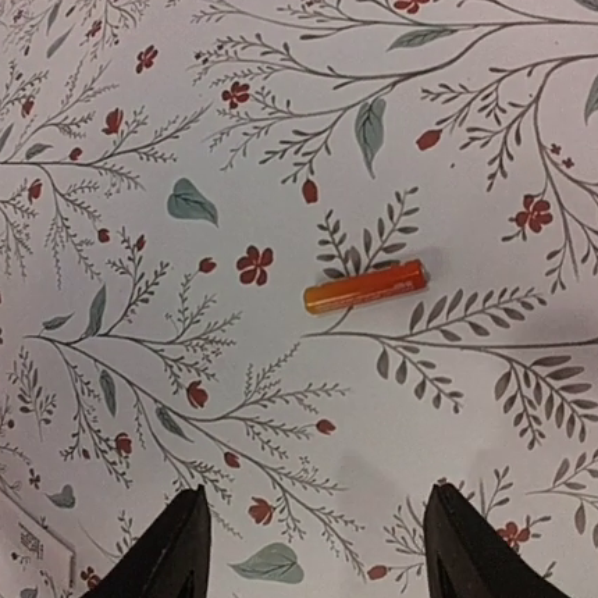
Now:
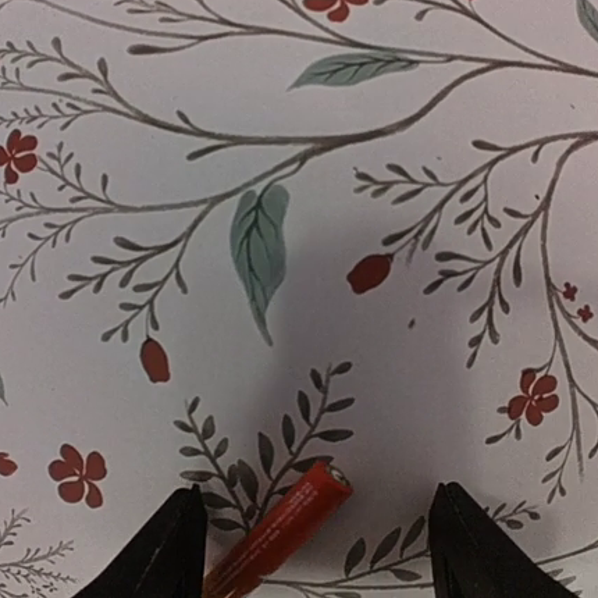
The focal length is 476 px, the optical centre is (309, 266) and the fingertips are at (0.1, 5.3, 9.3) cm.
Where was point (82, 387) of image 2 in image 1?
[266, 210]
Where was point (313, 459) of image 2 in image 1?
[394, 245]
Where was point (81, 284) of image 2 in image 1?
[271, 155]
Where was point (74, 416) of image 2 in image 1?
[258, 229]
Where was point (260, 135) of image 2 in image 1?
[371, 75]
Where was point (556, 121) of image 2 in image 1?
[545, 52]
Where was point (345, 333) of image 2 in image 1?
[415, 171]
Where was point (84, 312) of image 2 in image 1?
[272, 170]
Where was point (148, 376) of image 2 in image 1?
[305, 200]
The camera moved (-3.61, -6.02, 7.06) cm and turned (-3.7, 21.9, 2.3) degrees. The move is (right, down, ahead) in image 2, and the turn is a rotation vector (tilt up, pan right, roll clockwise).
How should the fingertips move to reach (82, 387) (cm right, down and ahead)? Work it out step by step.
In image 1: (266, 210)
Lens distortion: noticeable, but triangulation still works here
With the camera's turn undone = (266, 210) rotated by (3.7, -21.9, -2.3) degrees = (61, 176)
Parallax in y = 176 - 387 = -211 px
Pixels from centre = 176 - 266 = -90 px
Depth = (focal length · move down - pixels from centre · move ahead) / parallax = (476 · (-6.02) - (-90) · 7.06) / (-211) = (-2865.52 - (-635.4)) / (-211) = -2230.12 / (-211) = 10.6 cm
Right of the camera ≈ -5.6 cm
Down from the camera ≈ 3.0 cm
Offset = (right, down, depth) - fingertips = (-5.6, 3.0, 10.6) - (0.1, 5.3, 9.3) = (-5.7, -2.3, 1.3) cm
Between the fingers? no
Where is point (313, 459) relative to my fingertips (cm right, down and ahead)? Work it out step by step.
In image 1: (394, 245)
Lens distortion: small
With the camera's turn undone = (394, 245) rotated by (3.7, -21.9, -2.3) degrees = (208, 214)
Parallax in y = 214 - 459 = -245 px
Pixels from centre = 214 - 266 = -52 px
Depth = (focal length · move down - pixels from centre · move ahead) / parallax = (476 · (-6.02) - (-52) · 7.06) / (-245) = (-2865.52 - (-367.12)) / (-245) = -2498.4 / (-245) = 10.2 cm
Right of the camera ≈ 0.1 cm
Down from the camera ≈ 4.4 cm
Offset = (right, down, depth) - fingertips = (0.1, 4.4, 10.2) - (0.1, 5.3, 9.3) = (0.0, -0.9, 0.9) cm
Between the fingers? maybe
